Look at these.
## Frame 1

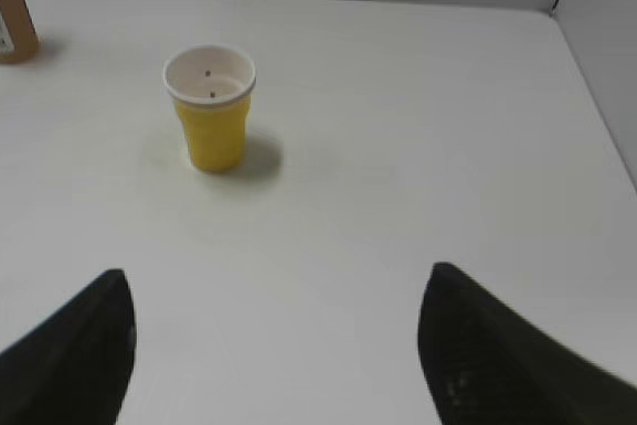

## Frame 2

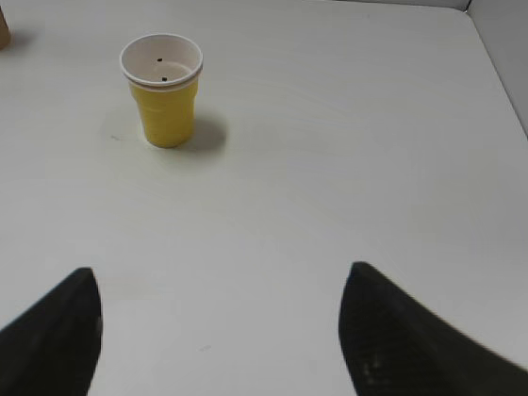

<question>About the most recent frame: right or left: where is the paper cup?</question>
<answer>left</answer>
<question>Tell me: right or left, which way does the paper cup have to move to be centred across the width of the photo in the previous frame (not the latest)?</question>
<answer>right</answer>
